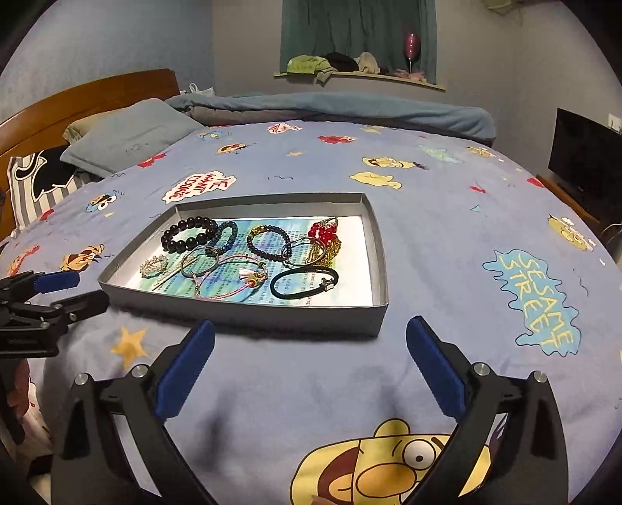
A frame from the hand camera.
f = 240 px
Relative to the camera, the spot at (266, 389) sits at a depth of 142 millimeters.
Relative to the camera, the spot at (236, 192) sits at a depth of 414 millimeters.
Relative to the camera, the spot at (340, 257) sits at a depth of 248 millimeters.
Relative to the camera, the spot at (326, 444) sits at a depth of 113 millimeters.
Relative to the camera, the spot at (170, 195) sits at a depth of 433 millimeters.
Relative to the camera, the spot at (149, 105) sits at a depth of 875 millimeters.
